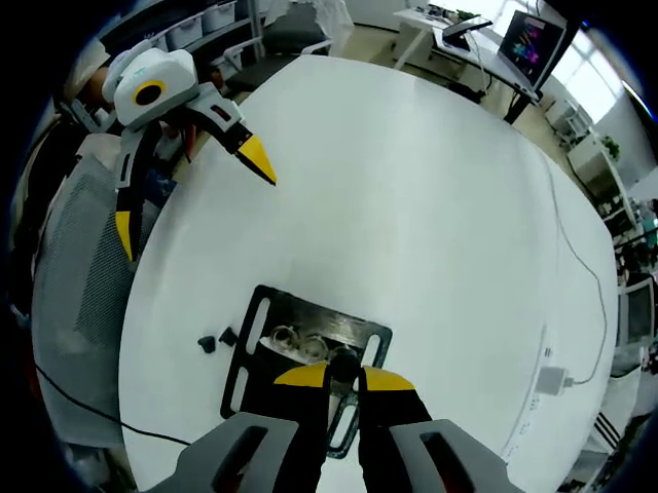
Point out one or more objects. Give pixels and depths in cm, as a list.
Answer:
- single dark rubber stopper (344, 361): 11.7 cm

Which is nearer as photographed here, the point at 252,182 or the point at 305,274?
the point at 305,274

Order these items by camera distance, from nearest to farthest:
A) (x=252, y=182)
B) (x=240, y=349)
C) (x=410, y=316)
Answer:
1. (x=240, y=349)
2. (x=410, y=316)
3. (x=252, y=182)

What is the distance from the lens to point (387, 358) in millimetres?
192

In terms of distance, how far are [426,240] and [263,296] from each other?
17.8 centimetres

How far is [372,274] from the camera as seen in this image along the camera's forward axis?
0.21m

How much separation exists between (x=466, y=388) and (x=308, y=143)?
1.165 feet

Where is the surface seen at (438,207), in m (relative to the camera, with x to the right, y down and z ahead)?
(0.118, -0.065, 0.238)

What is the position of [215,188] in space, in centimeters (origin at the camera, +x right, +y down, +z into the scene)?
(-15.4, -9.0, 22.5)

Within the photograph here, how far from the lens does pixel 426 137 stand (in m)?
0.27

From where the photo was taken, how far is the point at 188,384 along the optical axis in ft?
0.54

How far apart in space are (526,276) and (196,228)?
0.44m

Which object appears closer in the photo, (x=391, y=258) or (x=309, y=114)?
(x=391, y=258)

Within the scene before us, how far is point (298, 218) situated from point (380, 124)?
0.19m

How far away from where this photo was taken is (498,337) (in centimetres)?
20.4

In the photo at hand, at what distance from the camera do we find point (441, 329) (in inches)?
7.99

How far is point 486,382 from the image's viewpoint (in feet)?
0.62

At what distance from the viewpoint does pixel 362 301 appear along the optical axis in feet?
0.67
